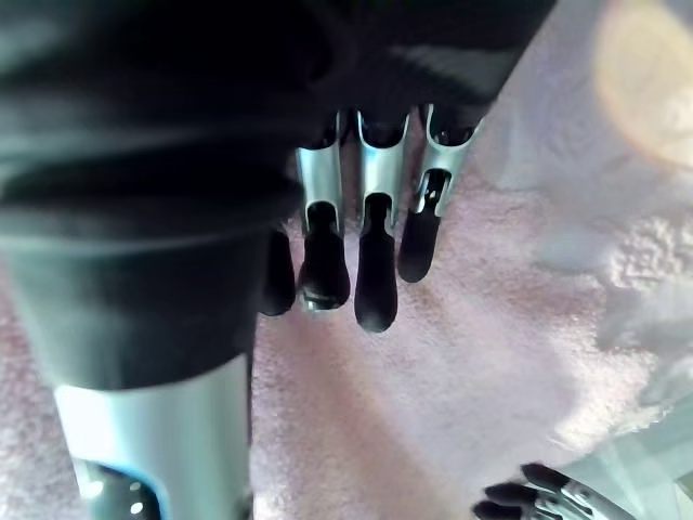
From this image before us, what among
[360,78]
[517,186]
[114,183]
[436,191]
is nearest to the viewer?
[114,183]

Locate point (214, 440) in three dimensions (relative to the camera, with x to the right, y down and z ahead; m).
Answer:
(-0.023, 0.031, 0.061)

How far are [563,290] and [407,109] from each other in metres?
0.135

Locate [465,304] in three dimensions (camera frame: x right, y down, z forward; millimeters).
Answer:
(63, 16, 160)

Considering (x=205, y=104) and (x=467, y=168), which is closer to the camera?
(x=205, y=104)

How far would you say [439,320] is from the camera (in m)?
0.162

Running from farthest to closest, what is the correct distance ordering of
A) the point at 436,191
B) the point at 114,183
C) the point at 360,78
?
the point at 436,191, the point at 360,78, the point at 114,183

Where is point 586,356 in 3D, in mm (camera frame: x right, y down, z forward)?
(132, 44, 172)

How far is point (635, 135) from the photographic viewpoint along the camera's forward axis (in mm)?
135

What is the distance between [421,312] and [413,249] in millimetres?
44

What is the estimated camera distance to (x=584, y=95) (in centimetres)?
12.6

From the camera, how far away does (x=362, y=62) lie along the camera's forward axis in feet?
0.207

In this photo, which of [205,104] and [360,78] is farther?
[360,78]

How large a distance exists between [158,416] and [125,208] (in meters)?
0.034

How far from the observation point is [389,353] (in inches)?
6.50

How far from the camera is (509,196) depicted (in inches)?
5.65

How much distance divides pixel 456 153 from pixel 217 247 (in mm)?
87

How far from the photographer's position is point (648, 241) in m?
0.156

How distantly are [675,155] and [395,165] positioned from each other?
131 mm

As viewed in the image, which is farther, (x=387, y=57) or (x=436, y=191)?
(x=436, y=191)

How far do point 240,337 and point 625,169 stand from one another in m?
0.176

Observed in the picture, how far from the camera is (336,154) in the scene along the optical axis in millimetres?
106

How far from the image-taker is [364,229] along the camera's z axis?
12.6cm
